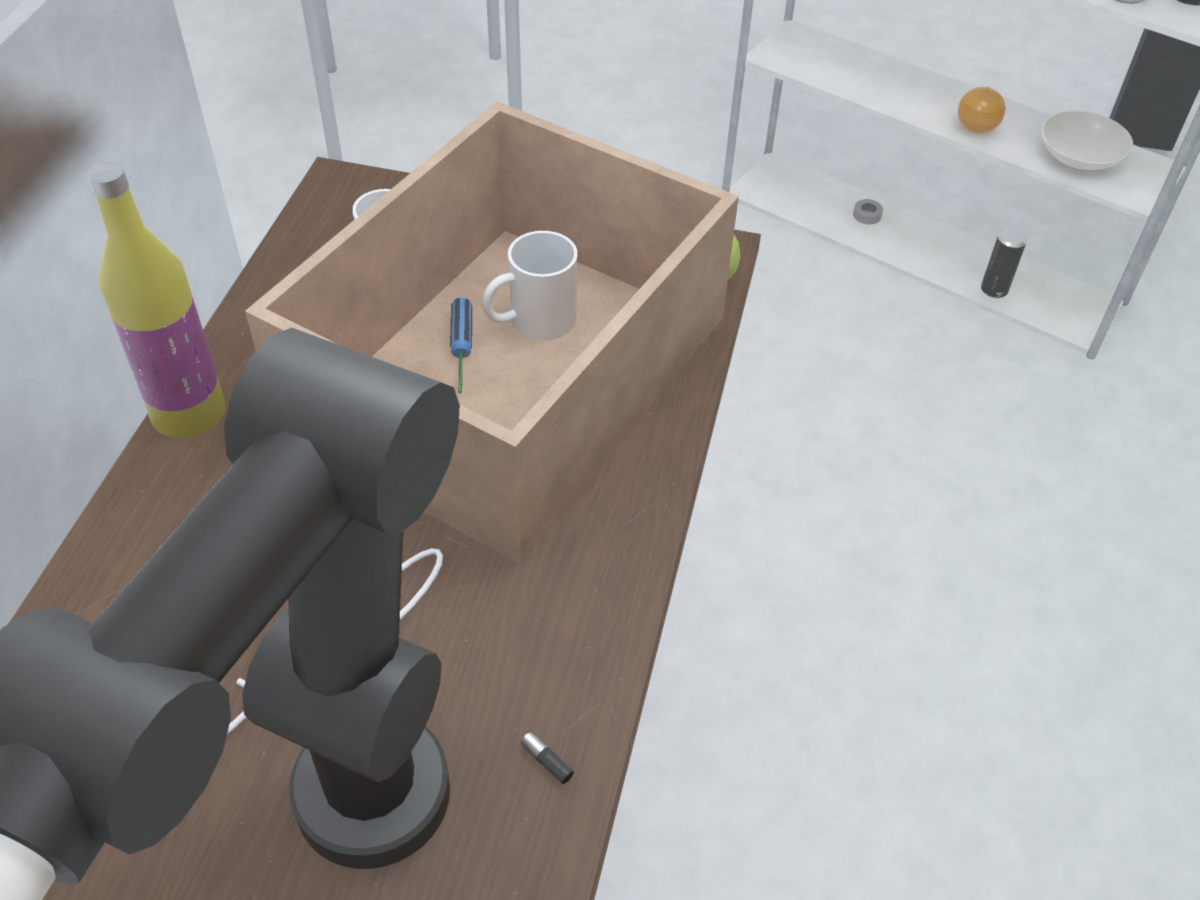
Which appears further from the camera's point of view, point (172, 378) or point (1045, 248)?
point (1045, 248)

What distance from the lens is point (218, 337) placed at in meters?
1.349

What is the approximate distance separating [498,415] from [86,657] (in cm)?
68.0

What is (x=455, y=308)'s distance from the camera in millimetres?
1351

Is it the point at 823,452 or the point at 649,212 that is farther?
the point at 823,452

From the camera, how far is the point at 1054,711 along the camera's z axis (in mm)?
1804

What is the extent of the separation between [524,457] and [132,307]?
38.7 centimetres

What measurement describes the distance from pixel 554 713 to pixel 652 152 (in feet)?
5.988

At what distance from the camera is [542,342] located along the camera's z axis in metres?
1.350

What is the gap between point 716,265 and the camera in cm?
128.8

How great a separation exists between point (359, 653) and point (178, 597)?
17.8 centimetres

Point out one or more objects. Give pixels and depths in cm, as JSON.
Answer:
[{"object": "battery", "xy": [547, 758], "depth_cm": 101.9}, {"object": "screwdriver", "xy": [461, 332], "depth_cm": 132.6}]

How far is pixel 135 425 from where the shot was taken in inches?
61.51

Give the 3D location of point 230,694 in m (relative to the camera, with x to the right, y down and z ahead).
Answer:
(-0.319, 0.211, 1.067)

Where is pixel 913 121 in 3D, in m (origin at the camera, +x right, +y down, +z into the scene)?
(0.558, -0.585, 2.201)

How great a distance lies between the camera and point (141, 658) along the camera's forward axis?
63.9 centimetres

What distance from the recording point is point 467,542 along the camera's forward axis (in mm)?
1177

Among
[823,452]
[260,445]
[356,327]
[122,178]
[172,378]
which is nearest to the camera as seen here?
[260,445]
